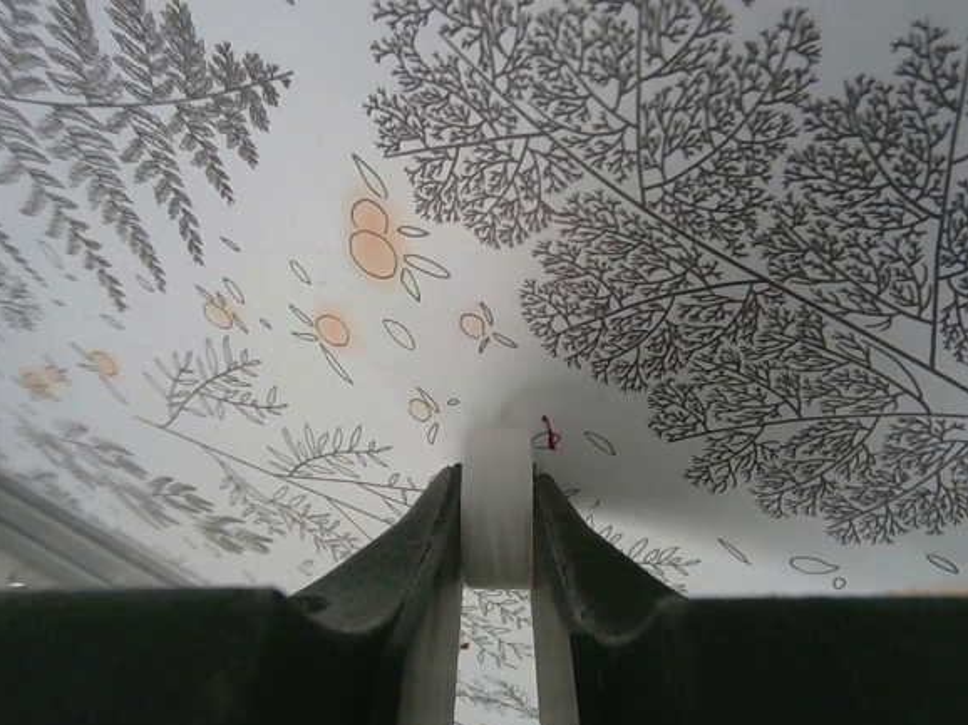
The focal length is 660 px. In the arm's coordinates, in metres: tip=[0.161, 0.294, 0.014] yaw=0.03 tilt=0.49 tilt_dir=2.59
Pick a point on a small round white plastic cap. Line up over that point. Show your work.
Small round white plastic cap: pixel (498, 483)
Where the gripper would land: (503, 473)
Error right in the picture ≈ 0.004 m
Error up in the picture ≈ 0.009 m
Picture right, in the arm's axes = (cos(yaw), sin(yaw)) = (cos(0.03), sin(0.03)) = (1.000, 0.030)
Picture up, in the arm's axes = (-sin(yaw), cos(yaw)) = (-0.030, 1.000)
Move = error right × picture right + error up × picture up = 0.004 × (1.000, 0.030) + 0.009 × (-0.030, 1.000) = (0.004, 0.009) m
Goal = tip + move = (0.161, 0.294) + (0.004, 0.009) = (0.165, 0.303) m
Distance to move = √(0.004² + 0.009²) = 0.010 m
Lined up already (within 0.02 m)? 0.010 < 0.02, so yes
